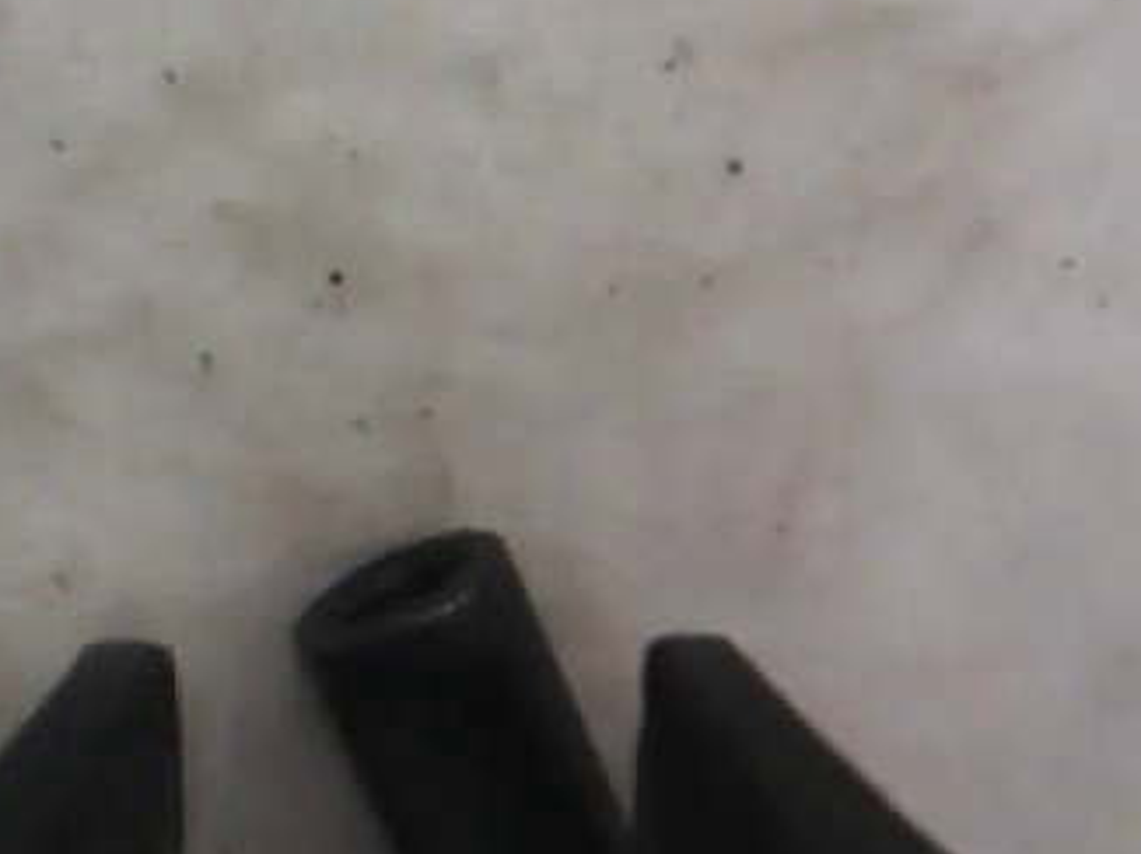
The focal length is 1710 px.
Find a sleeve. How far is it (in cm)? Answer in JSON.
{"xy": [474, 775], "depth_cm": 12.6}
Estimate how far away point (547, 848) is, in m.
0.128
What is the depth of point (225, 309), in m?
0.135
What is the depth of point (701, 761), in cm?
10.0
